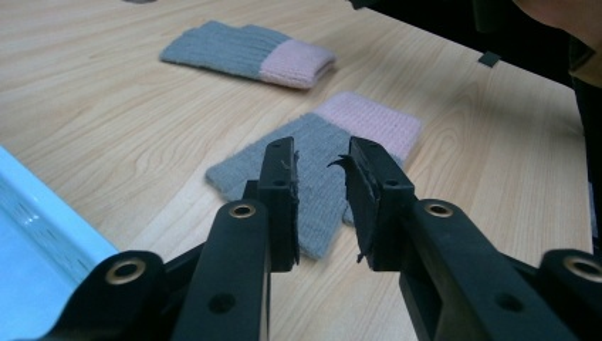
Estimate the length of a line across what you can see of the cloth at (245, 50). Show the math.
Actual span ≈ 15.2 cm
Endpoints: (179, 37), (330, 68)
Span in the image = √((330 − 179)² + (68 − 37)²) = 154 px
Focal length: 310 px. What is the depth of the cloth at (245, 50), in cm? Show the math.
Distance from the camera = focal length × actual span ÷ span in the image = 310 × 15.2 ÷ 154 = 30.6 cm
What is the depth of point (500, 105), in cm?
33.2
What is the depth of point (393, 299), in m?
0.164
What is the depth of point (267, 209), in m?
0.077
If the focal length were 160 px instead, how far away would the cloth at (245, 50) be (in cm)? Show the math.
Distance from the camera = focal length × actual span ÷ span in the image = 160 × 15.2 ÷ 154 = 15.8 cm
